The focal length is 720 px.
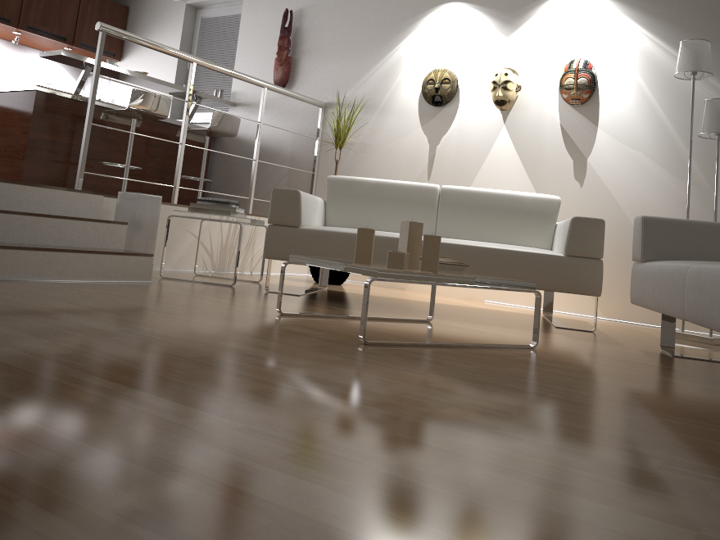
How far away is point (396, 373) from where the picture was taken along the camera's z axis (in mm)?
1990

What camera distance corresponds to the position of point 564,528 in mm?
1004

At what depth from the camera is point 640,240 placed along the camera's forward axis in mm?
3136

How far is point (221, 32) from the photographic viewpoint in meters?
7.09

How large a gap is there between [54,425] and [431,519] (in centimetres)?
61

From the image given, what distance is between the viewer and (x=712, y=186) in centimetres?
443

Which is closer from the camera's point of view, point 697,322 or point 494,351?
point 697,322

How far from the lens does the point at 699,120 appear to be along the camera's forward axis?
4466mm

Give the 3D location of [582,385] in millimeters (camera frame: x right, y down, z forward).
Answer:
(630, 319, 2128)

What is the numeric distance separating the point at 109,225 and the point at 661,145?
3.43 metres

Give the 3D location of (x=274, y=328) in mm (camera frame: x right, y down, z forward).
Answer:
(-302, 201, 2618)

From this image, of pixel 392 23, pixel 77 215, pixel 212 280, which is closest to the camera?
pixel 77 215

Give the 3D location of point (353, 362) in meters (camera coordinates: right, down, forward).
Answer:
(-0.02, 0.25, 2.08)

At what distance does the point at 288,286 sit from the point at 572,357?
2.34 metres

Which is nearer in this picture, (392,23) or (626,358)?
(626,358)

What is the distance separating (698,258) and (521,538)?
2491mm

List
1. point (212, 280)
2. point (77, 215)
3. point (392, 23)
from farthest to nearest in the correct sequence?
1. point (392, 23)
2. point (212, 280)
3. point (77, 215)

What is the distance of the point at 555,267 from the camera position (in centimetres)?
370

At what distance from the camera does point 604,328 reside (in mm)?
4138

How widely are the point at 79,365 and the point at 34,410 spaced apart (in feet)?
1.29

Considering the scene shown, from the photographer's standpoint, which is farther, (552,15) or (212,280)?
(552,15)

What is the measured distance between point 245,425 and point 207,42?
6590 millimetres

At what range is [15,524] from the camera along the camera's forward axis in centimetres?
82
